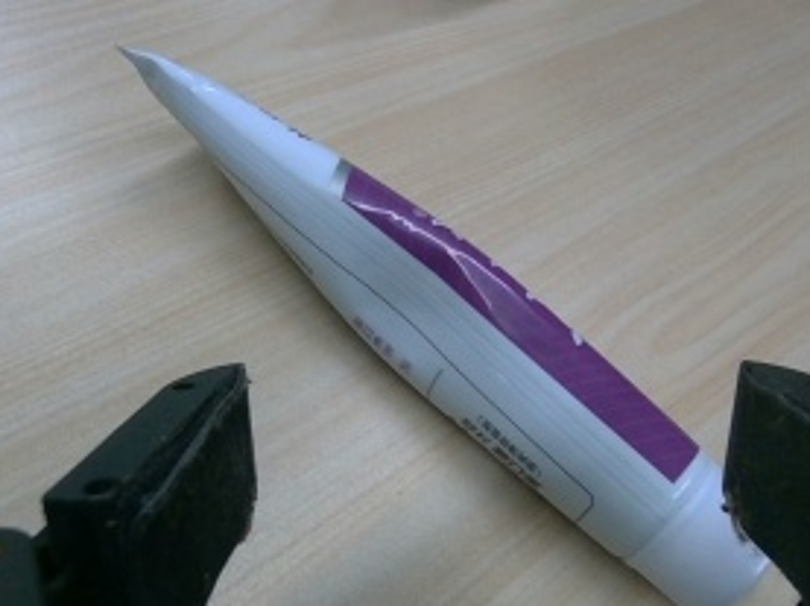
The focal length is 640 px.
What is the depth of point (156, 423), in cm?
7.8
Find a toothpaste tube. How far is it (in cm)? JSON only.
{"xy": [460, 329], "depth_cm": 14.1}
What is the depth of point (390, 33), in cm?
25.7
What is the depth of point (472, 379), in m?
0.140
